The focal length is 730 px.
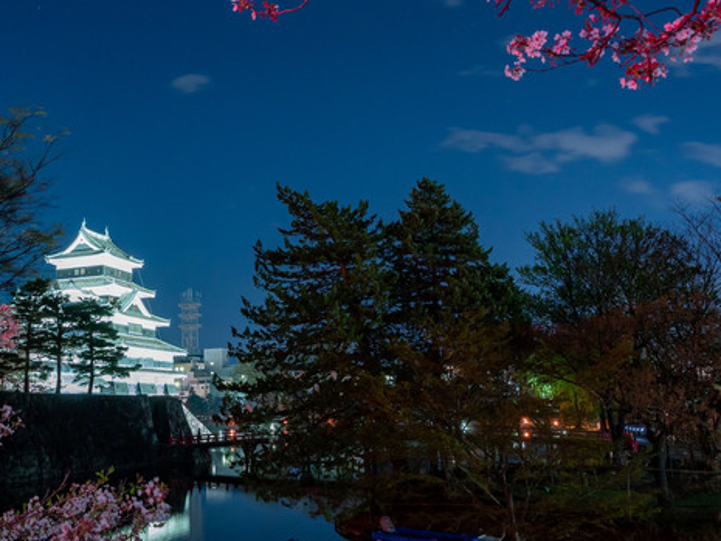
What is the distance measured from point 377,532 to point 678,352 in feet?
27.5

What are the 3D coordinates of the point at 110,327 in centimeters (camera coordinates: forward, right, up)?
(3353, -1195, -275)

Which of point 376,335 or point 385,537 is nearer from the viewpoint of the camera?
point 385,537

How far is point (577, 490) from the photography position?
1742cm

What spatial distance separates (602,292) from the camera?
25.6 meters

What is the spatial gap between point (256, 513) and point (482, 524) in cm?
886

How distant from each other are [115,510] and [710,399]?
15762 millimetres

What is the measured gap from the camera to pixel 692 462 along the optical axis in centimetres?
2358

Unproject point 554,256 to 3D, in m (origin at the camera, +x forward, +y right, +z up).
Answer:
(27.44, 6.55, 0.62)

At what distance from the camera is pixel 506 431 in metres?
15.6

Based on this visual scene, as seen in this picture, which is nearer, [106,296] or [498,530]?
[498,530]

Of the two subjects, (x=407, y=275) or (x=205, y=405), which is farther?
(x=205, y=405)

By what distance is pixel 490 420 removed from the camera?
15765mm

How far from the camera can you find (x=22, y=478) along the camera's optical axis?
24.4 metres

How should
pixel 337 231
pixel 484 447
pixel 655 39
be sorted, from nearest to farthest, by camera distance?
1. pixel 655 39
2. pixel 484 447
3. pixel 337 231

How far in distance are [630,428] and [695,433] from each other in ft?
59.4

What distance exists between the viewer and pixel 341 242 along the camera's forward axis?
1961 centimetres

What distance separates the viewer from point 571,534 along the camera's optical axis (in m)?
17.2

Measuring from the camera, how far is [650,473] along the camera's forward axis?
2036 cm

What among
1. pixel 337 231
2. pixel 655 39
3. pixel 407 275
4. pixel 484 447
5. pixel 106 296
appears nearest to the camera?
pixel 655 39

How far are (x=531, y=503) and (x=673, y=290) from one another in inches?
326

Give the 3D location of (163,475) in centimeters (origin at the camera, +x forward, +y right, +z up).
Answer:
(3294, -906, -925)

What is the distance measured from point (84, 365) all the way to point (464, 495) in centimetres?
2289
